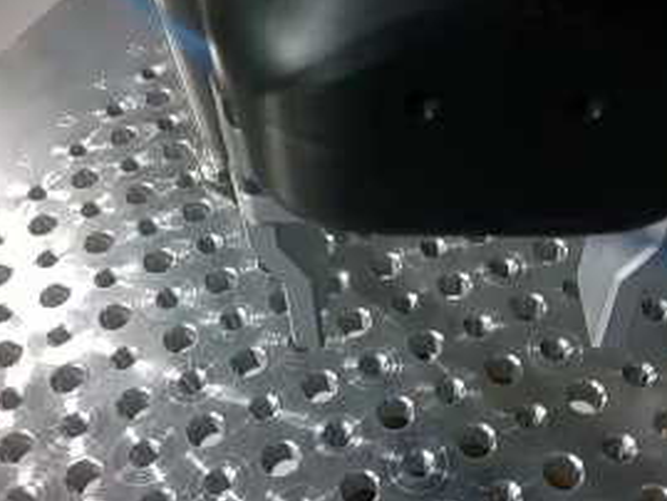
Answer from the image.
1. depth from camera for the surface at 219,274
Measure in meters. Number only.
0.211
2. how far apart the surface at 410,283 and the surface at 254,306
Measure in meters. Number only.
0.042
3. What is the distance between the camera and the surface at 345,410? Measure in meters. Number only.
0.177
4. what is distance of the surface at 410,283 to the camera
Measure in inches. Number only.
7.8
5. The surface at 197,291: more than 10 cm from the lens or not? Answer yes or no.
Yes.
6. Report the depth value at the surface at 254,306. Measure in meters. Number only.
0.201
